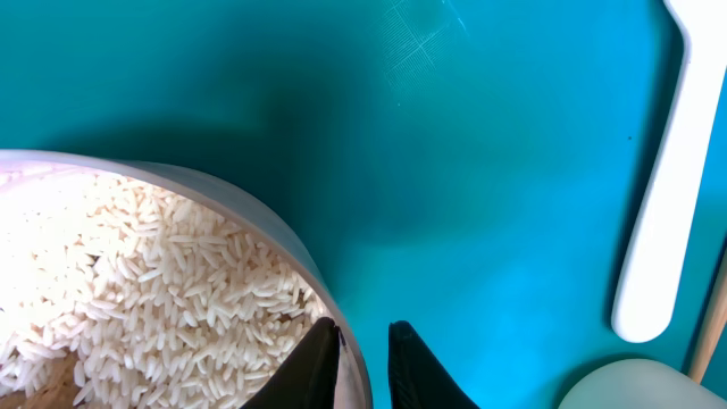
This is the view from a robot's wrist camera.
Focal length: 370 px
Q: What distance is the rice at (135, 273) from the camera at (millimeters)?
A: 100 millimeters
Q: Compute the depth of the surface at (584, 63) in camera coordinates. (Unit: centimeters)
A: 11.2 centimeters
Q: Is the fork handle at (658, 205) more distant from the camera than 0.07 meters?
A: yes
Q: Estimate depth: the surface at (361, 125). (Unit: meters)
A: 0.111 meters
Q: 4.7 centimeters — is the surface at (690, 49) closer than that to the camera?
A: no
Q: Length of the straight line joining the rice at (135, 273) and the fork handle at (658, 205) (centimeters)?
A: 16.6 centimeters
